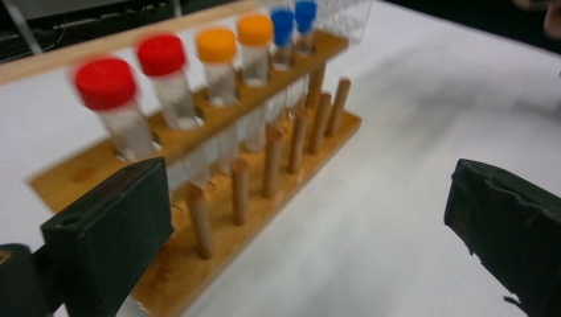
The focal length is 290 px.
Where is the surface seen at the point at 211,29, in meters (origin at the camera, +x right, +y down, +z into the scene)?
(-0.036, -0.066, 0.147)

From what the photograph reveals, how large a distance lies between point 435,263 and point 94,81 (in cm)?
22.7

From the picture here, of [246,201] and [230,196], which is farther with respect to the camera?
[230,196]

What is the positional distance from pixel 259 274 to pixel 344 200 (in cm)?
9.1

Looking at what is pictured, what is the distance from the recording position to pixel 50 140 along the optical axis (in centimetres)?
26.1

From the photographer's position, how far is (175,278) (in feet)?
0.551

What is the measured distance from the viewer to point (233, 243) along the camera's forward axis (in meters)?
0.185

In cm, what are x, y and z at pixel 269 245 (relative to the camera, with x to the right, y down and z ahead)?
(-0.8, 6.1, 20.4)

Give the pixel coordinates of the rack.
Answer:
[265,164]

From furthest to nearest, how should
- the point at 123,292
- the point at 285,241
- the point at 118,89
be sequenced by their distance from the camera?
the point at 285,241 > the point at 118,89 > the point at 123,292

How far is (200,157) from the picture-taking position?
0.183 metres

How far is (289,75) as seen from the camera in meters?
0.201

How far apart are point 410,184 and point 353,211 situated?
6.4 cm

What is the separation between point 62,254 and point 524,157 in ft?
1.198

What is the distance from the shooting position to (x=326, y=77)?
1.216 ft

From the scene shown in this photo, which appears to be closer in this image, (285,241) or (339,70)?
(285,241)

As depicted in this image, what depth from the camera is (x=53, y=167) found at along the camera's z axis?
0.131 meters

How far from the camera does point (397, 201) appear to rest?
23.7cm
